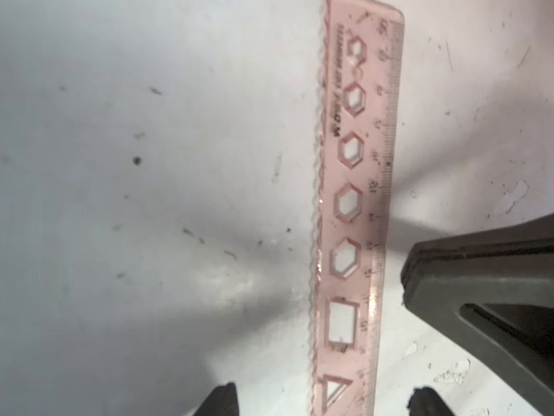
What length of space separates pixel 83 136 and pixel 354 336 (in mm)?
105

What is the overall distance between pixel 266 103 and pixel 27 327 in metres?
0.072

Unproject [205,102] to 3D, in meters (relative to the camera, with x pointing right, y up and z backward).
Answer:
(-0.017, 0.024, -0.088)

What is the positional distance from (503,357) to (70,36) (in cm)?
14.0

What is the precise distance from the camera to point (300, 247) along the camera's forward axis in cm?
11.0

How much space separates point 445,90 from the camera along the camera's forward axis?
12.4 centimetres

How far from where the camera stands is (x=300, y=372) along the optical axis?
12.0 centimetres

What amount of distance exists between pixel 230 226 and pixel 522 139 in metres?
0.152

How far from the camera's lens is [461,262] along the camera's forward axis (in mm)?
98

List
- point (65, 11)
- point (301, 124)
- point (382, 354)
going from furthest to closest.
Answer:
point (382, 354) → point (301, 124) → point (65, 11)

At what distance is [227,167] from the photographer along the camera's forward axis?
0.094m

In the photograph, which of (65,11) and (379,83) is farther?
(379,83)

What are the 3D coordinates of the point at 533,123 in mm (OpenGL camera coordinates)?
(132, 41, -158)

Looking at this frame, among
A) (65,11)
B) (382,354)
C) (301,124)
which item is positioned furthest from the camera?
(382,354)

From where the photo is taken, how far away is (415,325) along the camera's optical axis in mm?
146

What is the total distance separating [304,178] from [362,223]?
0.029 meters

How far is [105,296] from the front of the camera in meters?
0.088

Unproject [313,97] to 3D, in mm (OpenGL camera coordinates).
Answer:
(11, 31, -102)

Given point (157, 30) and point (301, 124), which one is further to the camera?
point (301, 124)

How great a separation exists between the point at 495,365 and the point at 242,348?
8.3cm

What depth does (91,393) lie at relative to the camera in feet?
0.298

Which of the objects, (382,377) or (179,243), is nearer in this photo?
(179,243)

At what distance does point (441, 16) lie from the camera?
0.382 feet
